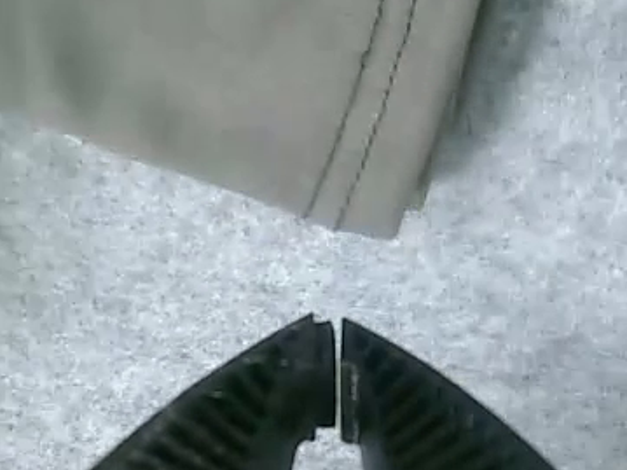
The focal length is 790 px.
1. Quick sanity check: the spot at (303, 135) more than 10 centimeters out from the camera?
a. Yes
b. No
a.
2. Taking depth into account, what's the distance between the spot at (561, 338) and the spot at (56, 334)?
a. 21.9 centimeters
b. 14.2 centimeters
b.
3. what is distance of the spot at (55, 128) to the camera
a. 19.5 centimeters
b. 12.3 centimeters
a.
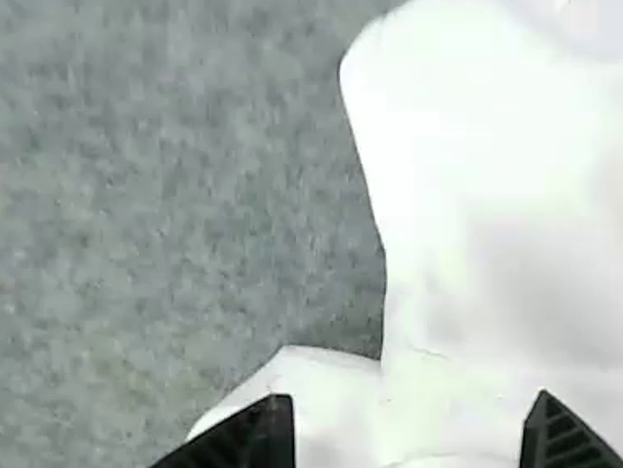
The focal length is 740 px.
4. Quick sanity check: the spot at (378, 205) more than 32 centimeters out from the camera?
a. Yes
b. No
b.
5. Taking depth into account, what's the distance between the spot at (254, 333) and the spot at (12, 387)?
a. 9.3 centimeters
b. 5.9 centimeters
b.
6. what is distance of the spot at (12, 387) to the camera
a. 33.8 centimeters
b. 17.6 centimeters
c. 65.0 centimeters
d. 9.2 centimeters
b.
